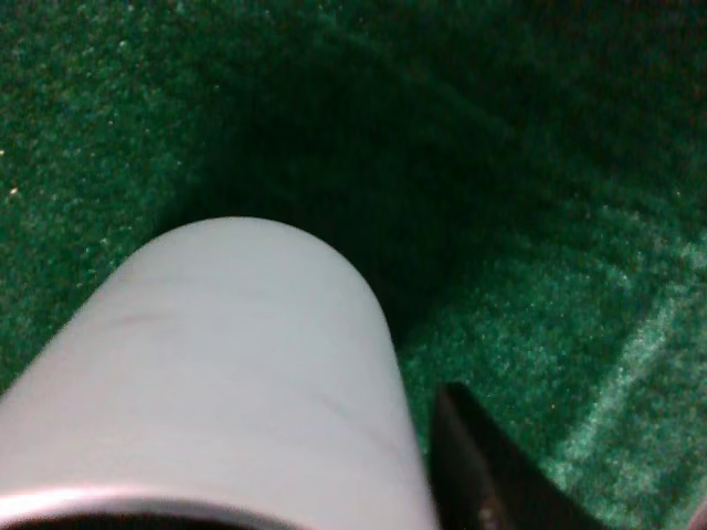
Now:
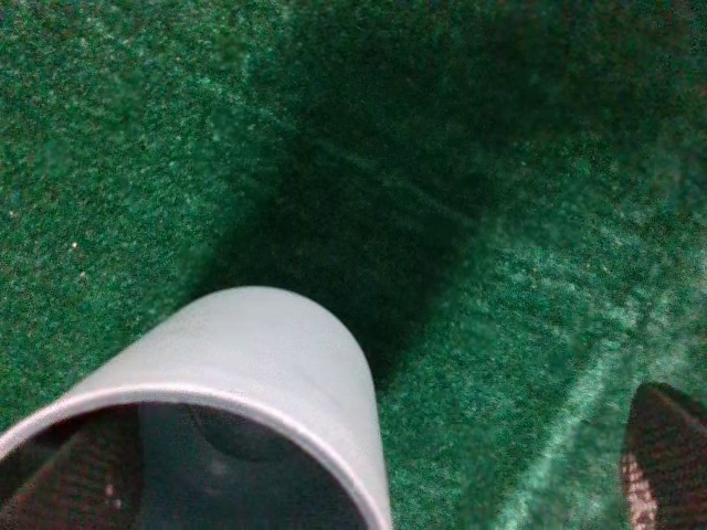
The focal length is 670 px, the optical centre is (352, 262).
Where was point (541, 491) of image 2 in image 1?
[583, 462]
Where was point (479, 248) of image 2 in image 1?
[522, 167]
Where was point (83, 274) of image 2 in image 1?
[14, 191]
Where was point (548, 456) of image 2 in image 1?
[594, 422]
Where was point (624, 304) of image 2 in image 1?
[699, 239]
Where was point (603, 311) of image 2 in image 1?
[671, 248]
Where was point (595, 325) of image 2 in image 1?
[661, 264]
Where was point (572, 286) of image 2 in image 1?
[636, 216]
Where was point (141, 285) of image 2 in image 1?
[90, 207]
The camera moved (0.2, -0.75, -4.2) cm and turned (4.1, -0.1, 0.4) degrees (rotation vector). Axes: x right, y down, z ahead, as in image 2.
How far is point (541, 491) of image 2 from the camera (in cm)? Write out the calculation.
Match in image 1: (583, 462)
Lens distortion: small
With the camera's turn undone = (583, 462) rotated by (-4.1, 0.1, -0.4) degrees = (592, 514)
Shift in x = 592 − 541 = 51 px
Pixels from centre = 592 − 352 = 240 px
Depth = (focal length × move right − pixels from centre × move ahead) / shift = (670 × 0.2 − 240 × (-4.2)) / 51 = (134 − (-1008)) / 51 = 1142 / 51 = 22.4 cm
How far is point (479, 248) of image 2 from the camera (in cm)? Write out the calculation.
Match in image 1: (522, 167)
Lens distortion: small
With the camera's turn undone = (522, 167) rotated by (-4.1, 0.1, -0.4) degrees = (521, 214)
Shift in x = 521 − 479 = 42 px
Pixels from centre = 521 − 352 = 169 px
Depth = (focal length × move right − pixels from centre × move ahead) / shift = (670 × 0.2 − 169 × (-4.2)) / 42 = (134 − (-709.8)) / 42 = 843.8 / 42 = 20.1 cm
